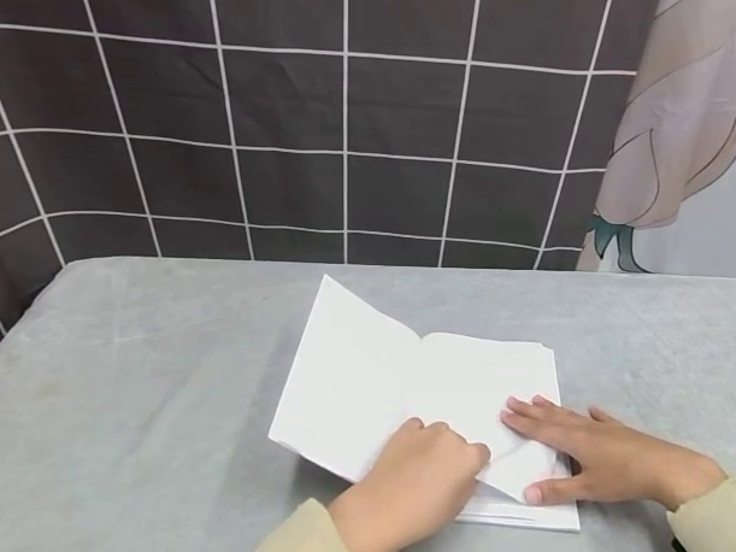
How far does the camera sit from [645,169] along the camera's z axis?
2.030 feet

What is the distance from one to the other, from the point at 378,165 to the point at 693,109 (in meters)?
0.35

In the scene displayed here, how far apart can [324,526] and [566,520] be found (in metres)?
0.21

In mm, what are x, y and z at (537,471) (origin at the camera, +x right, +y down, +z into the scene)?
(146, 184, 497)

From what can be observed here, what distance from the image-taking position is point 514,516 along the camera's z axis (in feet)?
1.56

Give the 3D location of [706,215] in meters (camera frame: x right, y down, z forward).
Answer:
(0.412, -0.080, 0.654)

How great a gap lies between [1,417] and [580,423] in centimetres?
53.0

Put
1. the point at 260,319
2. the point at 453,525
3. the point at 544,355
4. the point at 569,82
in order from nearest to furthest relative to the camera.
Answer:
the point at 453,525 < the point at 569,82 < the point at 544,355 < the point at 260,319

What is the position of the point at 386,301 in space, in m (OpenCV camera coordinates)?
(0.023, 0.032, 0.688)

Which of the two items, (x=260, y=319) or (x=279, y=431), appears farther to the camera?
(x=260, y=319)

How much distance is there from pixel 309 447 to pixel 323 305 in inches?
6.23

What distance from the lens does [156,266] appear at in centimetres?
74.9

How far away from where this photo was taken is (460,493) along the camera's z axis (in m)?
0.43

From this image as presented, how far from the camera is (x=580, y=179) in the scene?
637mm

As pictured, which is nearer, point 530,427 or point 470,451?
point 470,451

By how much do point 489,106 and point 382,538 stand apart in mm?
450

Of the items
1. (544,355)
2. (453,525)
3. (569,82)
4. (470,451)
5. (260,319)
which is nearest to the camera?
(470,451)

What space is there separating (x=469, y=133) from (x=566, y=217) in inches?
6.81

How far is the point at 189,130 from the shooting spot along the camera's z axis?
62.8 cm

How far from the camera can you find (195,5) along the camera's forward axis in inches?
20.62

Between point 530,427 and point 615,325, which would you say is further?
point 615,325

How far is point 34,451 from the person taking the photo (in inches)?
21.37

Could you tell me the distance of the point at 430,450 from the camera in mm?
433
